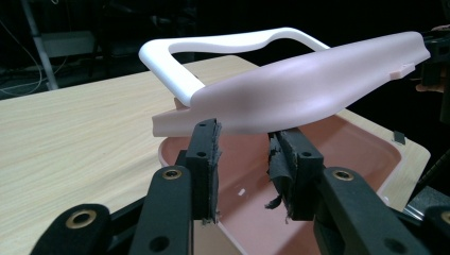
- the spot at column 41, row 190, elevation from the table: 0.00m
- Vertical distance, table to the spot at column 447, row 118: 0.14m
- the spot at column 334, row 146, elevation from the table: 0.09m
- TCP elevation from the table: 0.19m
